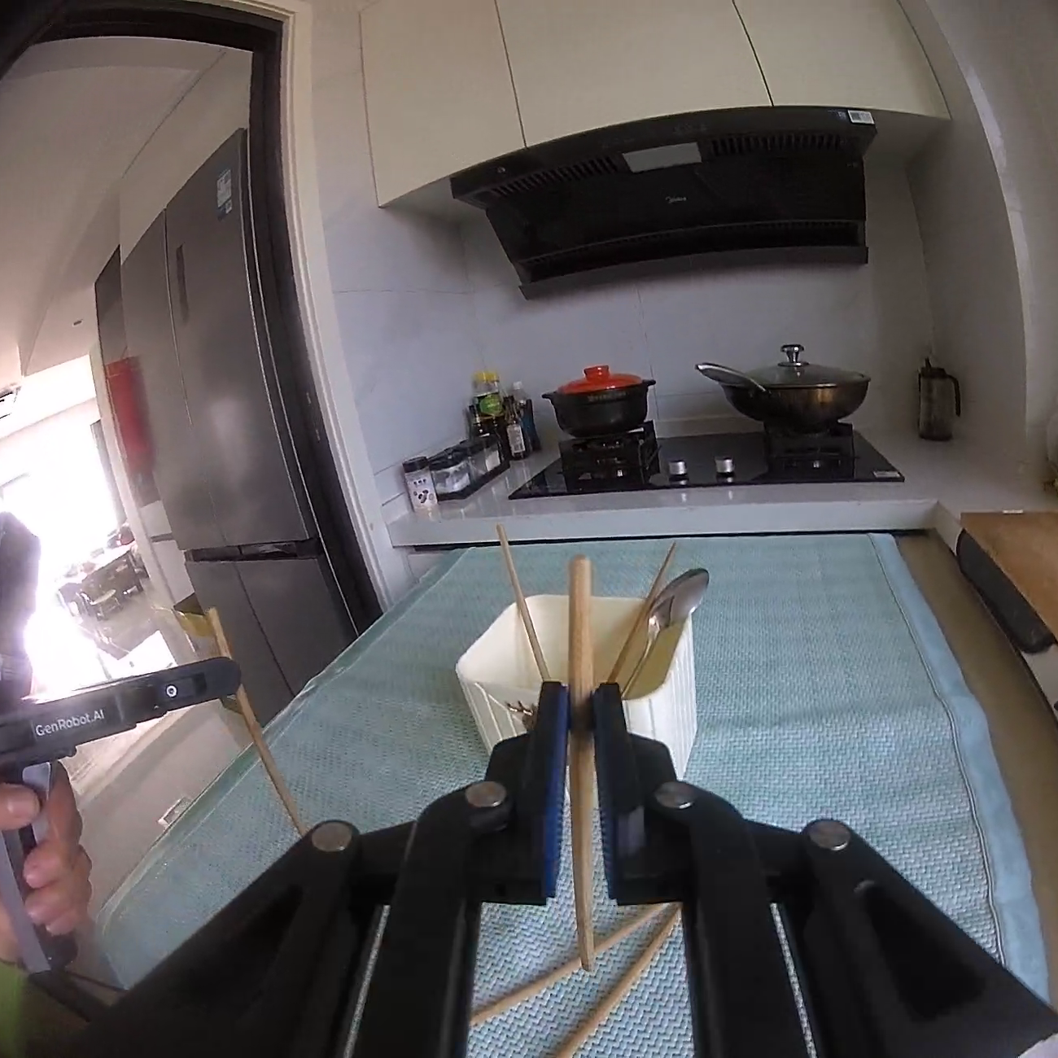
Is the red-lidded pot seen at (x=597, y=397)'s width bigger than 17 inches? Answer yes or no.
No

Do you think the wok seen at (x=787, y=389) or the stove seen at (x=709, y=468) is closer to the camera? Tell me briefly.
The wok, it seems.

Work out how far the stove seen at (x=709, y=468) is from the paler chopstick seen at (x=580, y=617). (Unit: inches) Tell me briefly.
Estimated: 34.6 inches.

